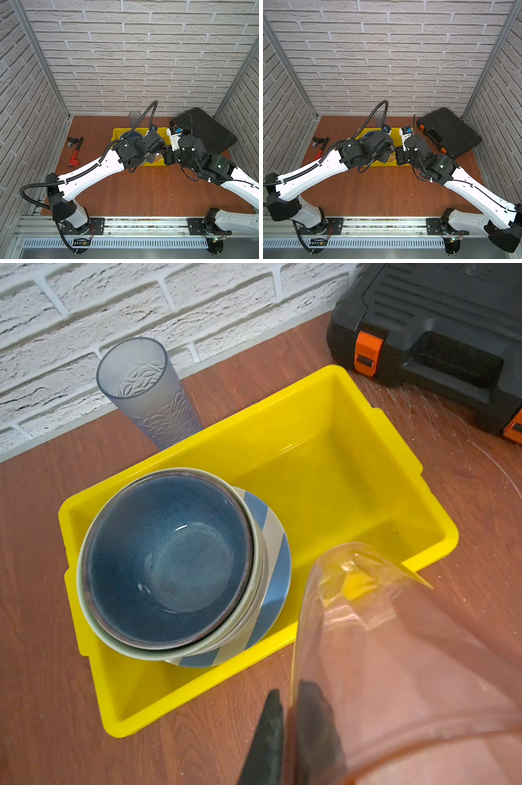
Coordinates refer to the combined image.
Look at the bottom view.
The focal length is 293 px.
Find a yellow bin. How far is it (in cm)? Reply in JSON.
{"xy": [314, 443], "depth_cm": 43.5}
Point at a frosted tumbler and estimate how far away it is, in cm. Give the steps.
Location: (151, 393)
Opposite edges: (117, 409), (178, 377)
Size in the image = √((178 - 117)² + (409 - 377)²) = 69 px
Actual size ≈ 7.7 cm
Depth = focal length · actual size / size in the image = 293 · 7.7 / 69 = 32.7 cm
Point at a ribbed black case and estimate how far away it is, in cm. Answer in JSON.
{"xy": [495, 344], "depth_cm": 36.5}
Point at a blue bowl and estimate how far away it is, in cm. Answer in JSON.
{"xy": [165, 556], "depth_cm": 29.9}
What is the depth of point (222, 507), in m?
0.27
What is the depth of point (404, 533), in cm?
37.3
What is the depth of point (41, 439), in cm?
49.6
